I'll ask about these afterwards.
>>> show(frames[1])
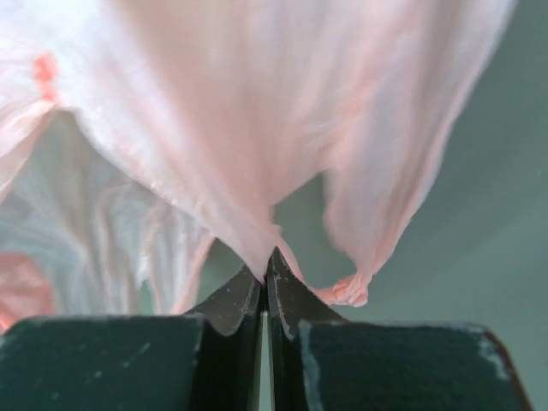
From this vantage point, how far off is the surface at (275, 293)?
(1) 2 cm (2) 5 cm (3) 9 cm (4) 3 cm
3
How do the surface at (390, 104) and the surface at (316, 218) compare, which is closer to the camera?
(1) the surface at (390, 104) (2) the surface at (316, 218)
1
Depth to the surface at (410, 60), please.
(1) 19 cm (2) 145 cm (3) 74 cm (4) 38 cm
1
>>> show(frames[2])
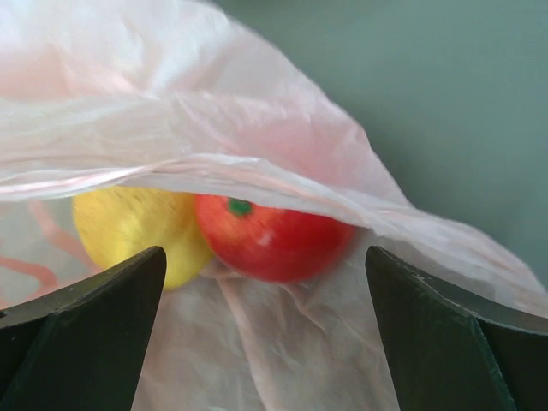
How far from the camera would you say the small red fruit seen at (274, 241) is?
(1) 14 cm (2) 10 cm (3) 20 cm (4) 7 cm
1
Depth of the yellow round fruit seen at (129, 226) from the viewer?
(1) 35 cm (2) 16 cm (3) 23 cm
2
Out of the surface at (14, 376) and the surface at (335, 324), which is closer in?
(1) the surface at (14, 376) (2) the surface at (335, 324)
1
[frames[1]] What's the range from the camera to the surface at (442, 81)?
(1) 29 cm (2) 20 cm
2
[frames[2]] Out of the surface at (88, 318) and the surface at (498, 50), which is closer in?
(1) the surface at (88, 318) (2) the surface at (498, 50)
1
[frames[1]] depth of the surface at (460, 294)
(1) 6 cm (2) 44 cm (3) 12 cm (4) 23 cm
4
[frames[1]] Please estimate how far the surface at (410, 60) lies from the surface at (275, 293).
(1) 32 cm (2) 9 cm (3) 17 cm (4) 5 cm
3
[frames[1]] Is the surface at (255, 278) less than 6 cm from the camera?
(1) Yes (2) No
2
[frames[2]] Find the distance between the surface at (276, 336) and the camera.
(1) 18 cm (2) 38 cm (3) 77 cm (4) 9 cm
1
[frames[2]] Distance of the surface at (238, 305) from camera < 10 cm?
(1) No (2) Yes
1
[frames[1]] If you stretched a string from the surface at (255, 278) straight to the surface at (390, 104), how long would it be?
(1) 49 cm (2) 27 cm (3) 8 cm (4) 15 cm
4
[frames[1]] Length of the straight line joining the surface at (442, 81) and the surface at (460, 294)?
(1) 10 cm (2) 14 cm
2
